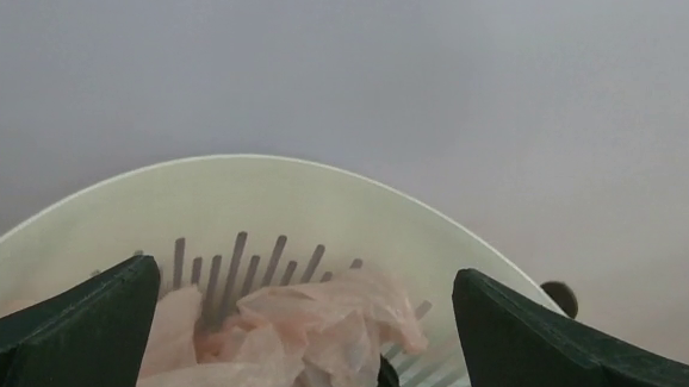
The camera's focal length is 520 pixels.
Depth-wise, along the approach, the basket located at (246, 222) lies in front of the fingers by 12.2 centimeters.
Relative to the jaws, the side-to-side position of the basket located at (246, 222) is 4.0 centimeters left.
